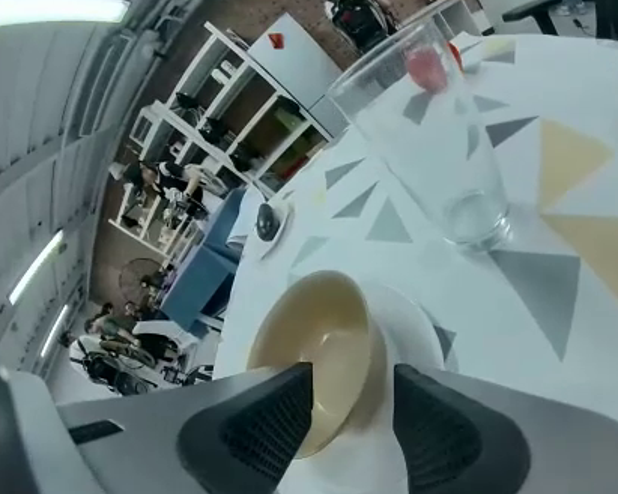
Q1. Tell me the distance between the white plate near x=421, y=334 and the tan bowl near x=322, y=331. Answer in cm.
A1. approximately 7.9 centimeters

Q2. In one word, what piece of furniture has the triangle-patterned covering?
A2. Table

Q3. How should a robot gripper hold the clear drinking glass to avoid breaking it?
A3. Gently, with light pressure

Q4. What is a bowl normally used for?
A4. A bowl is normally used for holding or serving food.

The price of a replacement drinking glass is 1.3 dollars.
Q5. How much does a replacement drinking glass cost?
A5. A replacement drinking glass costs 1.3 dollars.

